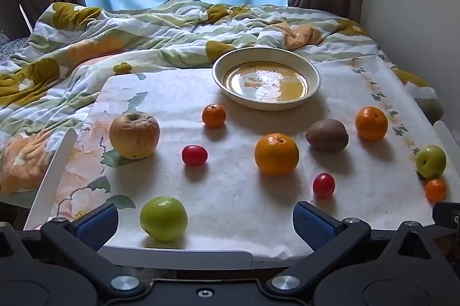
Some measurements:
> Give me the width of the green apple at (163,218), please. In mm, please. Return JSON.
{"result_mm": 51}
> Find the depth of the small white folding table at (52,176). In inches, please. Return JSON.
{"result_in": 13.2}
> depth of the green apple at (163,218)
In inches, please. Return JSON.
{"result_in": 10.6}
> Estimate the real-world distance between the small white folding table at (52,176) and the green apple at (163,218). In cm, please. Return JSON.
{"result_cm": 18.5}
